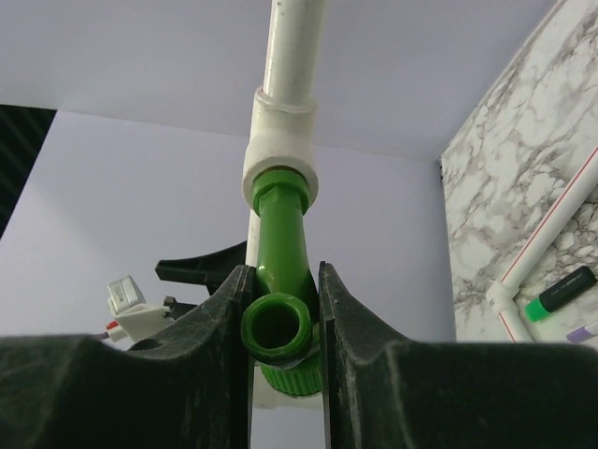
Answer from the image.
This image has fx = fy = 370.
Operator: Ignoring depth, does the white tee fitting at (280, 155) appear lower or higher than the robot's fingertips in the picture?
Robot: higher
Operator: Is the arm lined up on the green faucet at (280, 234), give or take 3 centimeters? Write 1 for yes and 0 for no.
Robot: 1
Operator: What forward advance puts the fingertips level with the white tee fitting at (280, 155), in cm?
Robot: 5.2 centimeters
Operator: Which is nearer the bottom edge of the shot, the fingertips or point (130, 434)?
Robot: point (130, 434)
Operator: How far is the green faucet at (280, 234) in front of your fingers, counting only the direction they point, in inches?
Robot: 0.3 inches
